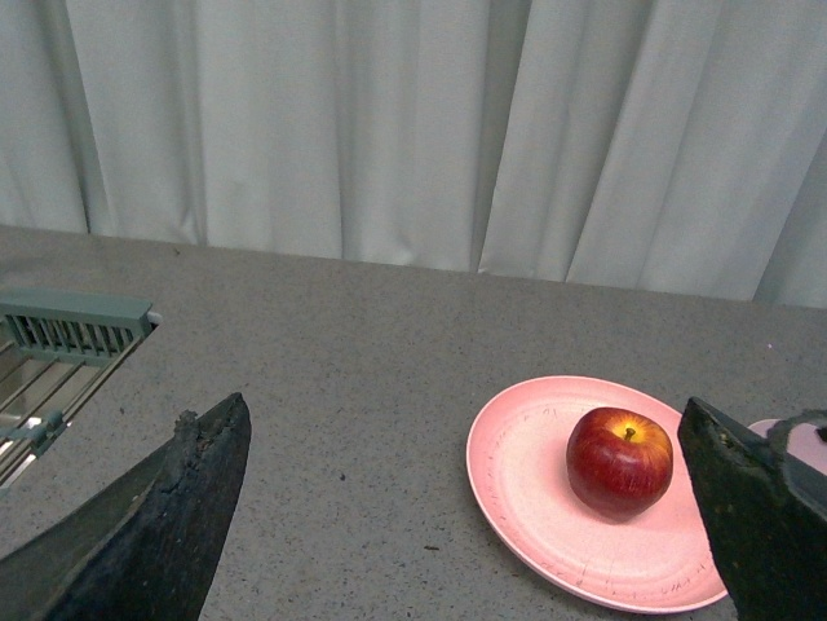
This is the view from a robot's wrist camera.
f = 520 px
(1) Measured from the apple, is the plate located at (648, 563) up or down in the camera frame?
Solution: down
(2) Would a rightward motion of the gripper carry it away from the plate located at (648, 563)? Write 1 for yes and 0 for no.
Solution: 0
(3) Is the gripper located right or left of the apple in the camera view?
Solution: left
